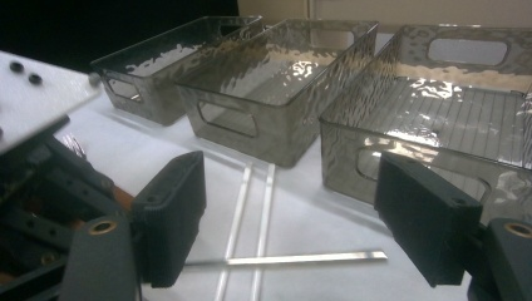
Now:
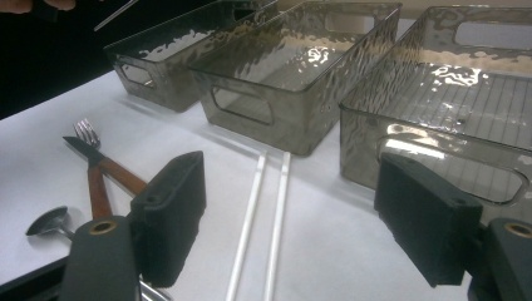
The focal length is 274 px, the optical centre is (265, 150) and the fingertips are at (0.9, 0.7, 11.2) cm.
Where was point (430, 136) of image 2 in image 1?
[404, 147]
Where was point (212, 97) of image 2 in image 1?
[198, 111]
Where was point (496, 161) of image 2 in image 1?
[463, 169]
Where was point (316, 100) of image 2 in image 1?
[299, 114]
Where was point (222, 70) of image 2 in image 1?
[208, 85]
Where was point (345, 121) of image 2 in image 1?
[325, 133]
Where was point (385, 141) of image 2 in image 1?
[363, 152]
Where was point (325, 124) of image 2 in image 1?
[308, 136]
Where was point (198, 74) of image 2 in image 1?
[185, 89]
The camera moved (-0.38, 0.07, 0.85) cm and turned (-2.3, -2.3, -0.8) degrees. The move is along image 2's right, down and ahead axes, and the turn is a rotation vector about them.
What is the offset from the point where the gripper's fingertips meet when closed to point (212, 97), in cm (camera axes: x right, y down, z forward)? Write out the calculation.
Same point in image 1: (198, 111)
Lens distortion: small
With the camera's turn undone = (198, 111) rotated by (2.3, 2.3, 0.8) degrees = (210, 99)
Disparity in x = 210 - 212 = -2 px, too small to triangulate
Depth by eye: about 31.0 cm
Right of the camera = (x - centre x) * depth / focal length = (212 - 265) * 31.0 / 274 = -6.0 cm
Down from the camera = (y - centre y) * depth / focal length = (97 - 150) * 31.0 / 274 = -6.0 cm
From the fingertips = (right, down, depth) - fingertips = (-6.0, -6.0, 31.0) - (0.9, 0.7, 11.2) = (-6.9, -6.7, 19.8) cm
Between the fingers? no
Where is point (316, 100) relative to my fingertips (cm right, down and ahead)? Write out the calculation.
Same point in image 1: (299, 114)
Lens distortion: small
With the camera's turn undone = (299, 114) rotated by (2.3, 2.3, 0.8) degrees = (311, 103)
Disparity in x = 311 - 316 = -5 px, too small to triangulate
Depth by eye: about 25.1 cm
Right of the camera = (x - centre x) * depth / focal length = (316 - 265) * 25.1 / 274 = 4.7 cm
Down from the camera = (y - centre y) * depth / focal length = (100 - 150) * 25.1 / 274 = -4.6 cm
From the fingertips = (right, down, depth) - fingertips = (4.7, -4.6, 25.1) - (0.9, 0.7, 11.2) = (3.8, -5.3, 13.9) cm
Between the fingers? no
